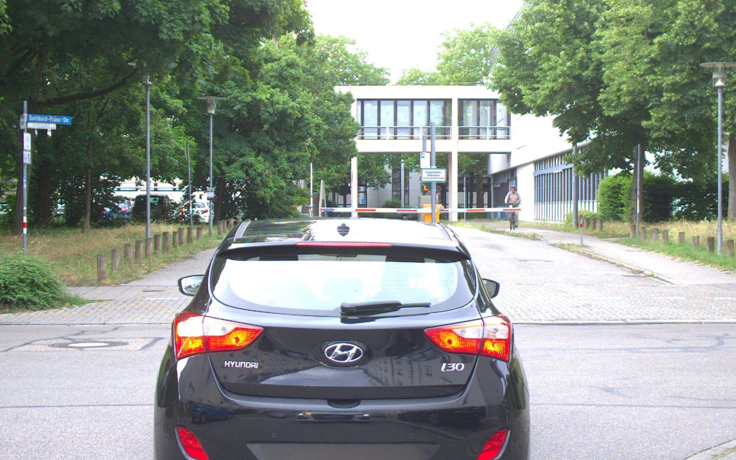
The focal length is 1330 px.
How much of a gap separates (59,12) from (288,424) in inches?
761

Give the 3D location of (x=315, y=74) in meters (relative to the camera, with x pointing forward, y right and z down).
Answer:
(53.23, -2.12, -6.19)

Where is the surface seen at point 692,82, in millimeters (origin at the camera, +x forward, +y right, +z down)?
(36415, 8922, -4014)

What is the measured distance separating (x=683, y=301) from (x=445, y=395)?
1554 centimetres

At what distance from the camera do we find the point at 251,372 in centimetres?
581

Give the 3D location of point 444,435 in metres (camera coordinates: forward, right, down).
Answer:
(5.68, 0.32, 0.87)

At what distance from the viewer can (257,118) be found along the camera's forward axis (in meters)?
52.7

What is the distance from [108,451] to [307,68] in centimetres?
4542

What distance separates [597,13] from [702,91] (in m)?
7.18

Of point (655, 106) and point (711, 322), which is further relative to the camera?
point (655, 106)

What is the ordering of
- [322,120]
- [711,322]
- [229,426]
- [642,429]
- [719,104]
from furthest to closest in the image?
[322,120] > [719,104] > [711,322] > [642,429] > [229,426]

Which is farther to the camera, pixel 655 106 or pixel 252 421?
pixel 655 106

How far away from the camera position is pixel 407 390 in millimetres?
5730

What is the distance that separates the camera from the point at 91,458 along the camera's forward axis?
8.10 m

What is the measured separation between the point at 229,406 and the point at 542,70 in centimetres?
4035

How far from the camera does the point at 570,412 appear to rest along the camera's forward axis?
9921mm

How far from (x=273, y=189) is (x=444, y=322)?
148ft

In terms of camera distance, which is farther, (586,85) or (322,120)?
(322,120)

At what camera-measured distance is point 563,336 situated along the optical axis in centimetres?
1594

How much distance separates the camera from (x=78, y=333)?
16.5m

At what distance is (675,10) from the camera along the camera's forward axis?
37828mm

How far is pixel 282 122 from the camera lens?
170ft

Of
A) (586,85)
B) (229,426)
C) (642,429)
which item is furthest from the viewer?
(586,85)
